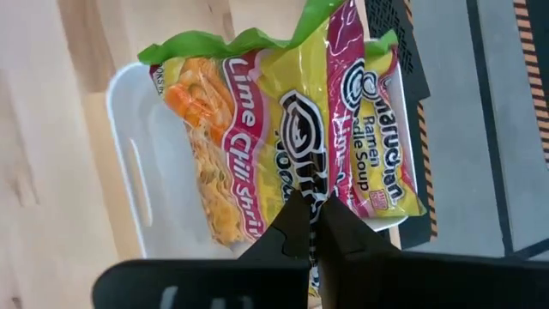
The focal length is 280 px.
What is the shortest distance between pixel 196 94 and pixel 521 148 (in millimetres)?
2067

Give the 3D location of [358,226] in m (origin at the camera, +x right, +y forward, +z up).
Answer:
(0.022, 0.074, -0.019)

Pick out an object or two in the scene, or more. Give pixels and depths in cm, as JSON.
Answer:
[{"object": "green-edged Lime Chili noodle packet", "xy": [256, 129], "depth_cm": 11.2}]

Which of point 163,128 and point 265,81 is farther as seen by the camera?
point 163,128

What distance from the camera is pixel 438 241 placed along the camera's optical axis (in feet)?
4.723

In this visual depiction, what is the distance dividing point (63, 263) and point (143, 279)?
0.246m

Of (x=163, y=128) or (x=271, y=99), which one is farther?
(x=163, y=128)

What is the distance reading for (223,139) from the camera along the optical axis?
0.404ft

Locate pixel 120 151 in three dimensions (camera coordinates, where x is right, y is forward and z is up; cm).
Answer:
(-12.9, 22.6, 0.4)

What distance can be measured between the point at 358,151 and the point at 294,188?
102 millimetres

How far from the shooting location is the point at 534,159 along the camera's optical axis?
1626mm

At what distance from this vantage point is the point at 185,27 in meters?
0.239

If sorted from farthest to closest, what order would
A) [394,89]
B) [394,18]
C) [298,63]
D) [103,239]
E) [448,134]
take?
[448,134]
[394,18]
[103,239]
[394,89]
[298,63]

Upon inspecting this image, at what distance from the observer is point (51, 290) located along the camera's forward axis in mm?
214

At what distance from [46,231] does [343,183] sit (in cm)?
23.5

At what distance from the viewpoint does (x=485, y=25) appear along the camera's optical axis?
57.61 inches

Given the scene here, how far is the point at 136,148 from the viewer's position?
23.0 centimetres

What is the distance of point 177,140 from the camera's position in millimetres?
236
